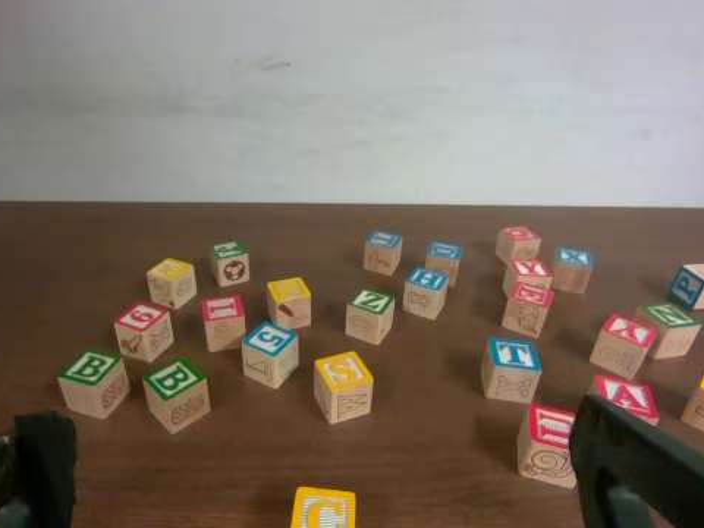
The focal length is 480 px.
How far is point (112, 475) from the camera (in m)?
0.28
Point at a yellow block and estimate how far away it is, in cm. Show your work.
Pixel: (326, 506)
Endpoints: (294, 507), (355, 507)
Size in pixels = 355 − 294 = 61 px
True size ≈ 3.0 cm
Depth = focal length × true size / size in pixels = 480 × 3.0 / 61 = 23.6 cm
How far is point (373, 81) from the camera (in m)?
0.54
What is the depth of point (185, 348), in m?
0.37
